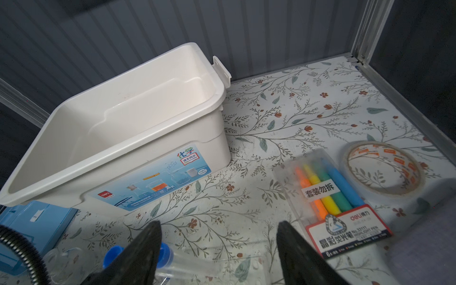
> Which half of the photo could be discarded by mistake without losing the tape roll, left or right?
Left.
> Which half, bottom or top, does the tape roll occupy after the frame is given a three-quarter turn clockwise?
Top.
